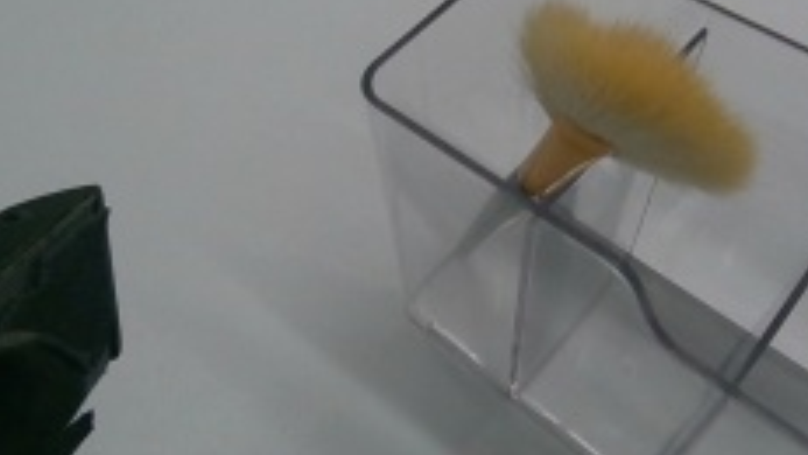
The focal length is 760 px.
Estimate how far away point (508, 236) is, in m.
0.141
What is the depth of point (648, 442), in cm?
17.1
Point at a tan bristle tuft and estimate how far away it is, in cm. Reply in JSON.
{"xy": [617, 85], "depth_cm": 7.8}
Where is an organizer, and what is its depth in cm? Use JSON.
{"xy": [627, 295], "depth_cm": 12.5}
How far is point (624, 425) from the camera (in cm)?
17.5
